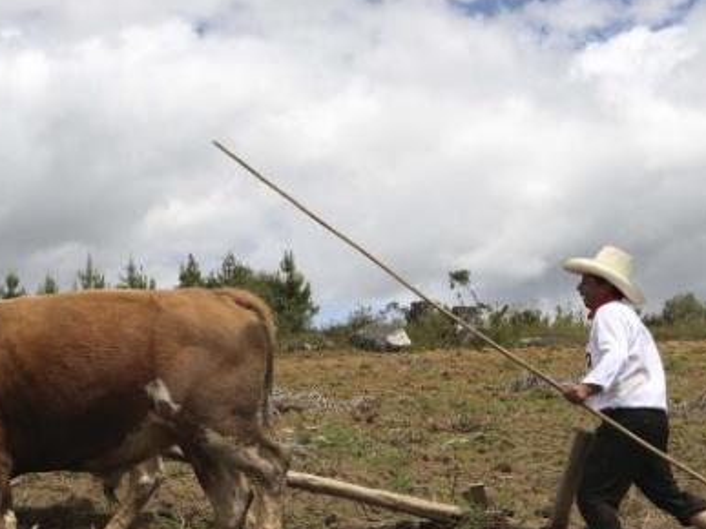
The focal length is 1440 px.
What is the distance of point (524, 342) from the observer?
25249mm

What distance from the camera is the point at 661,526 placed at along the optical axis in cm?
1029

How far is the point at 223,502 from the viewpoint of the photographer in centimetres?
864

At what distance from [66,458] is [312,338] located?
18.9 meters

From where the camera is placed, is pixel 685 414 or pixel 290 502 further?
pixel 685 414

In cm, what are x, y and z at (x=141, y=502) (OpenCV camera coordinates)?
(-144, 163, 972)

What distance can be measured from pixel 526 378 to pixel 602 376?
977 centimetres

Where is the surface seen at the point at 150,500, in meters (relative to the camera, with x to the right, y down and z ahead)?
(-1.42, 1.66, 10.01)

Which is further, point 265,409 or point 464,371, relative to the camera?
point 464,371

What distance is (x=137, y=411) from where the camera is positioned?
8.75 meters

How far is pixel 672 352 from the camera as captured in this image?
21389mm

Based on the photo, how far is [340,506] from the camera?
10.8 meters

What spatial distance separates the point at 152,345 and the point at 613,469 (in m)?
2.81

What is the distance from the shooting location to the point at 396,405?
15972 millimetres

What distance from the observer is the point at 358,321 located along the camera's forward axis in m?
29.4

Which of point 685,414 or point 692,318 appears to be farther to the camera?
point 692,318

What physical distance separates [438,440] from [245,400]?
17.3 feet

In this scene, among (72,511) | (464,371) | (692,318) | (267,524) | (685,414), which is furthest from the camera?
(692,318)

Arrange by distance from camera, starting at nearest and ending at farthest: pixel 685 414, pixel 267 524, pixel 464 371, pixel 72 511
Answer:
pixel 267 524 < pixel 72 511 < pixel 685 414 < pixel 464 371

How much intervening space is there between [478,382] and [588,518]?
9868 mm

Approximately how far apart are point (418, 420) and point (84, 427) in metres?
6.61

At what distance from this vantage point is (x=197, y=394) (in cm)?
864

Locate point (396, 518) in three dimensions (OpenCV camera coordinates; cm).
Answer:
(31, 185, 1048)
